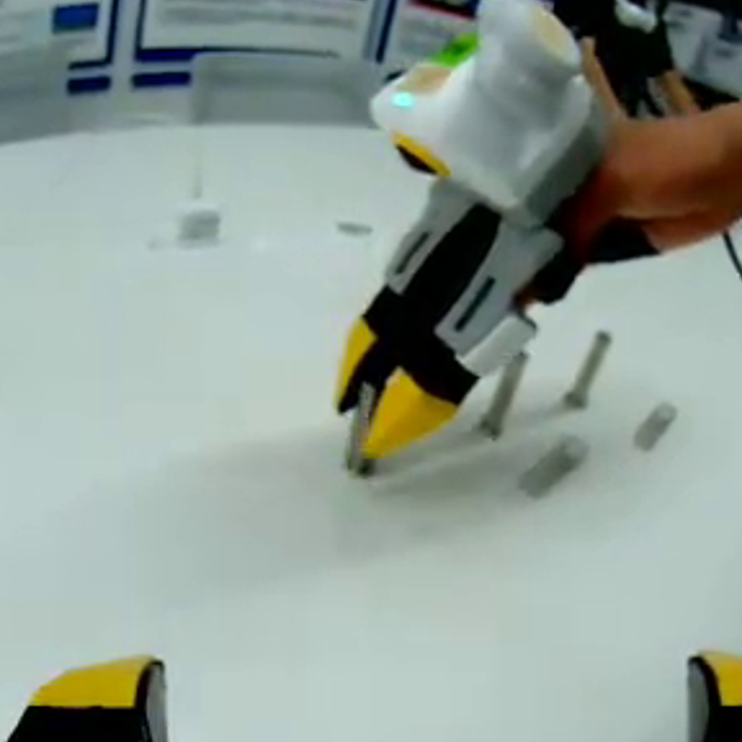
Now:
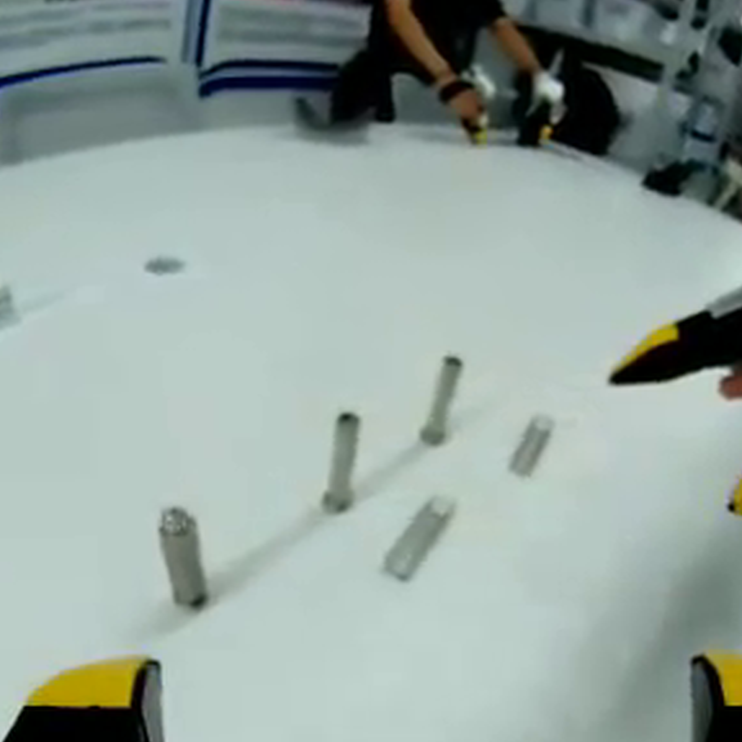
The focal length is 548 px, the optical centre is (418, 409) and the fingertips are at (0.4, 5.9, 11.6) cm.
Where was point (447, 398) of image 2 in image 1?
[592, 369]
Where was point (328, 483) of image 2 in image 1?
[487, 411]
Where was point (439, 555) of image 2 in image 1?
[567, 486]
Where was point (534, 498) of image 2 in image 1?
[651, 464]
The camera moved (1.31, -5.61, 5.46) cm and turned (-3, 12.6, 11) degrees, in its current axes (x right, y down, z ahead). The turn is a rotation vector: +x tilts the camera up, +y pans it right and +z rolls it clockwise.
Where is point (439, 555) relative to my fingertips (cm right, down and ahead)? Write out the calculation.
In image 1: (567, 486)
Lens distortion: small
Corrected for the turn = (567, 486) rotated by (3, -12.6, -11) degrees = (452, 437)
Parallax in y = 437 - 555 = -118 px
Pixels from centre = 437 - 409 = 28 px
Depth = (focal length * move down - pixels from centre * move ahead) / parallax = (548 * (-5.61) - 28 * 5.46) / (-118) = (-3074.28 - 152.88) / (-118) = -3227.16 / (-118) = 27.3 cm
Right of the camera = (x - centre x) * depth / focal length = (439 - 418) * 27.3 / 548 = 1.0 cm
Down from the camera = (y - centre y) * depth / focal length = (555 - 409) * 27.3 / 548 = 7.3 cm
From the fingertips = (right, down, depth) - fingertips = (1.0, 7.3, 27.3) - (0.4, 5.9, 11.6) = (0.6, 1.4, 15.7) cm
Between the fingers? no
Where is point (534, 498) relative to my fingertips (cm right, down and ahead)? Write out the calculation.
In image 1: (651, 464)
Lens distortion: large, but it mostly cancels out here
Corrected for the turn = (651, 464) rotated by (3, -12.6, -11) degrees = (522, 401)
Parallax in y = 401 - 498 = -97 px
Pixels from centre = 401 - 409 = -8 px
Depth = (focal length * move down - pixels from centre * move ahead) / parallax = (548 * (-5.61) - (-8) * 5.46) / (-97) = (-3074.28 - (-43.68)) / (-97) = -3030.6 / (-97) = 31.2 cm
Right of the camera ~ 6.8 cm
Down from the camera ~ 5.2 cm
From the fingertips = (right, down, depth) - fingertips = (6.8, 5.2, 31.2) - (0.4, 5.9, 11.6) = (6.4, -0.7, 19.6) cm
Between the fingers? no
